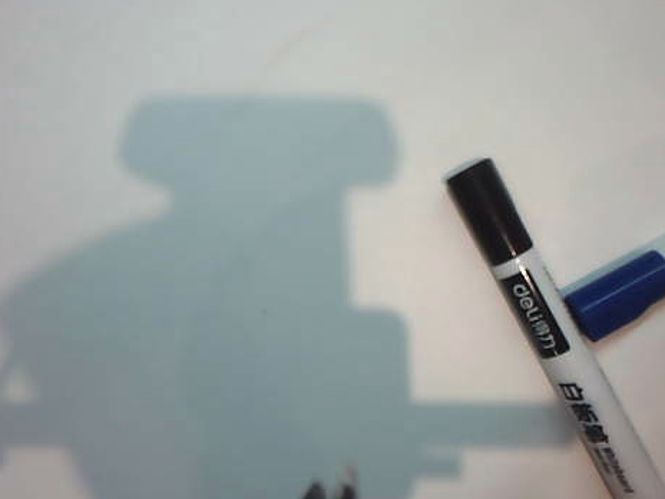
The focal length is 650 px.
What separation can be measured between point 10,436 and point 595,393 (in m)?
0.189

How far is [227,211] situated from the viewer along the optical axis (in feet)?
0.711

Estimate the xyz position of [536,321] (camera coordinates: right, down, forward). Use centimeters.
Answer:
(6.1, 2.2, 19.0)

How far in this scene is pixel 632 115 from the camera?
0.661ft

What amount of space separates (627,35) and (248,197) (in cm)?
13.2

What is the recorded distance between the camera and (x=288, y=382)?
8.51 inches

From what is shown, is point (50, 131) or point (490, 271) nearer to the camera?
point (490, 271)

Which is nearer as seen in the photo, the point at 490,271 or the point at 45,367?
the point at 490,271

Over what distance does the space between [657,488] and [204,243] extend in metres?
0.162

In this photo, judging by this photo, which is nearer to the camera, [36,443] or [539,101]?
[539,101]

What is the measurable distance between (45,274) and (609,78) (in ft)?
0.636

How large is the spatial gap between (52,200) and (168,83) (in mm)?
54

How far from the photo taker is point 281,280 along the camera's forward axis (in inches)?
8.48

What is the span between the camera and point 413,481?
21.2 centimetres

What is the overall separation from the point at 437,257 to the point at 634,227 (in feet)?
0.210

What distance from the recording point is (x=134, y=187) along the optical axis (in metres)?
0.220

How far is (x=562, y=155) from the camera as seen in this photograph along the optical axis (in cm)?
20.4

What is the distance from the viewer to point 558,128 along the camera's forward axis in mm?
204

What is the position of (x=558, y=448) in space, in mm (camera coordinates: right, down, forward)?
(73, 65, 207)

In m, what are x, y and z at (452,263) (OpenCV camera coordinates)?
(0.039, 0.004, 0.209)

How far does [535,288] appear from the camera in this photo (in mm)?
189
